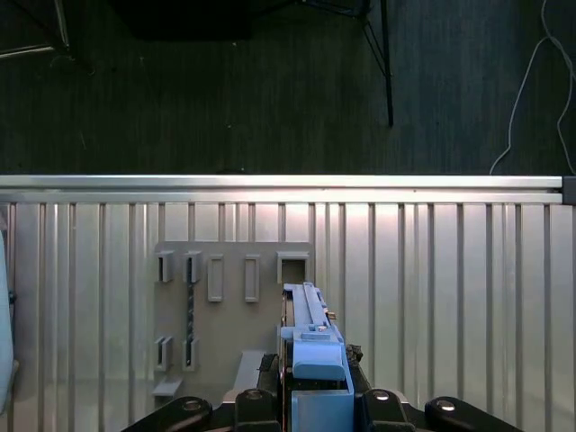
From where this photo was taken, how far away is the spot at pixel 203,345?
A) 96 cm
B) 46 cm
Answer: B) 46 cm
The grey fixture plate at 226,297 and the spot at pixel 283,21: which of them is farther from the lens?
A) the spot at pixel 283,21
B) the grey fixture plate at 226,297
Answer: A) the spot at pixel 283,21
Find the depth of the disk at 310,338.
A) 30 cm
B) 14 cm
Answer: B) 14 cm
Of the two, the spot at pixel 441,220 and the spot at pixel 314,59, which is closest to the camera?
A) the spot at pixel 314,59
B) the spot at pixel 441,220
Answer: B) the spot at pixel 441,220
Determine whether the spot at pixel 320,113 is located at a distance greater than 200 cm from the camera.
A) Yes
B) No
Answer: B) No
